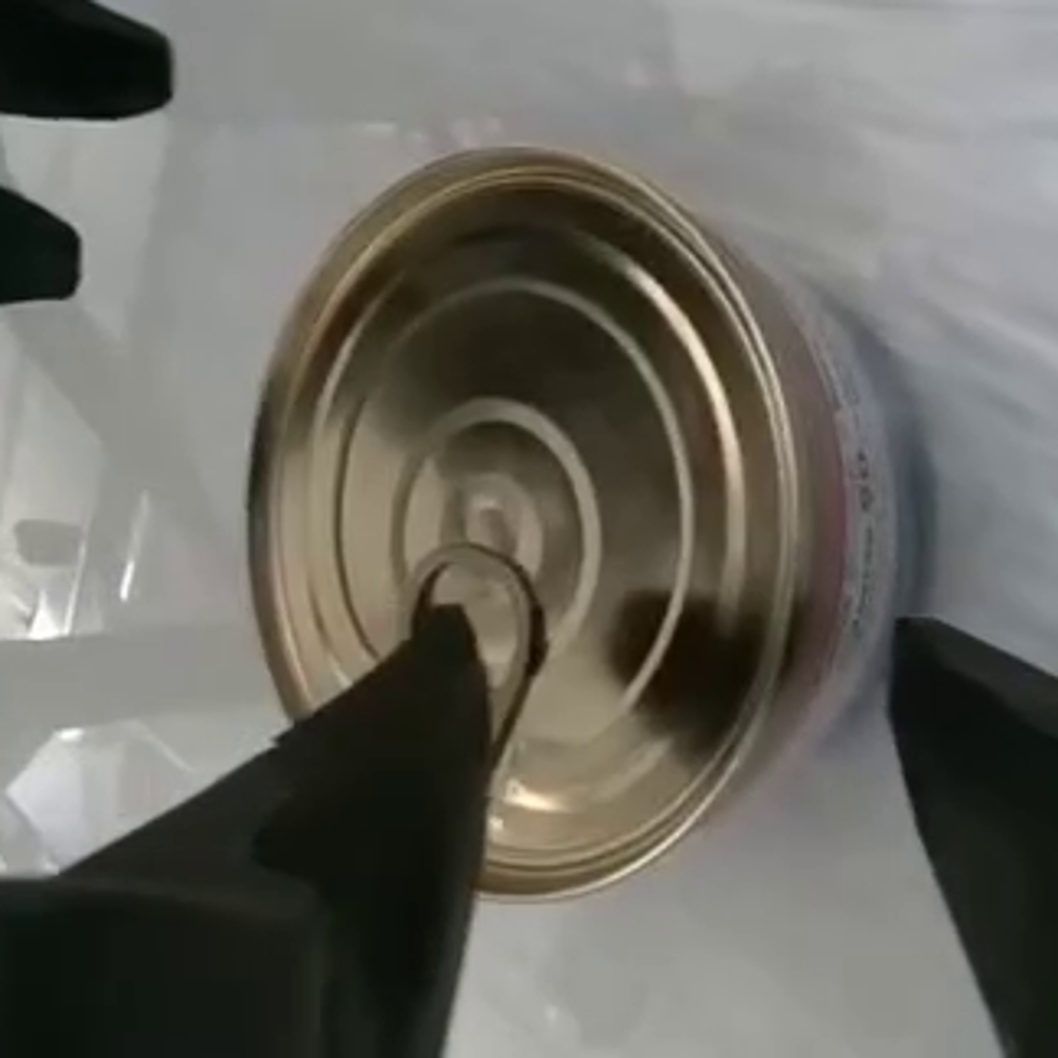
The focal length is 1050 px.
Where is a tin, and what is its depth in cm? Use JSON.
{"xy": [563, 400], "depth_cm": 11.6}
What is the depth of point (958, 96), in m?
0.14
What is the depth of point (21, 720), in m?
0.30
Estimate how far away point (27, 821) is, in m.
0.29
